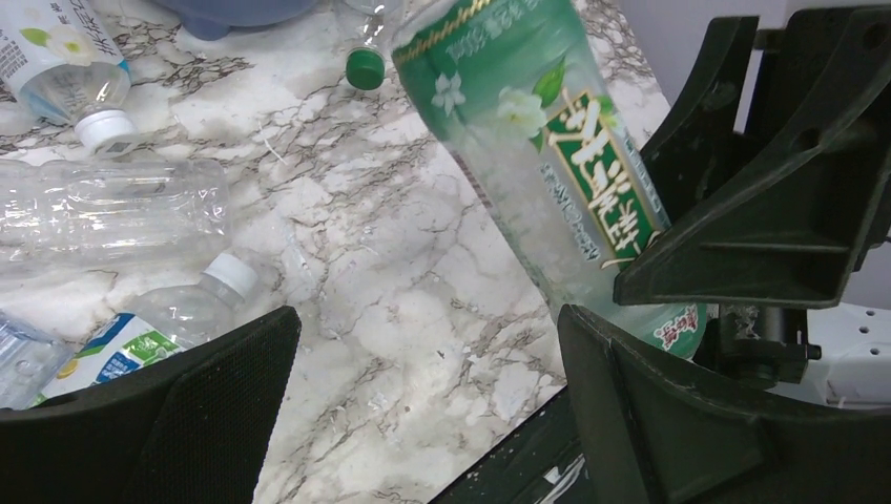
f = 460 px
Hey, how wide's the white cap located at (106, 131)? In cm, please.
Approximately 3 cm.
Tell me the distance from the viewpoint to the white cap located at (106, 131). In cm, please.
27 cm, roughly.
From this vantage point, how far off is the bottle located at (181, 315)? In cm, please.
It's roughly 25 cm from the lens.
